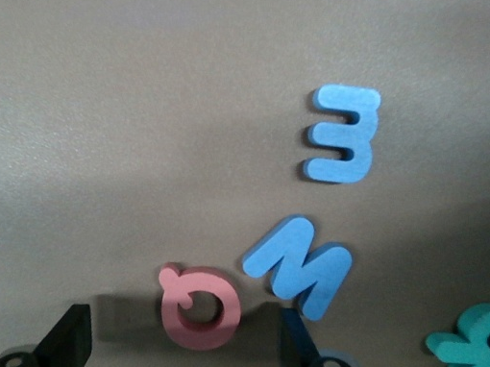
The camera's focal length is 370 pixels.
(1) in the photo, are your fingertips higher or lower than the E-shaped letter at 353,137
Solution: lower
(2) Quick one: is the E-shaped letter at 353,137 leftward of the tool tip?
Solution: no
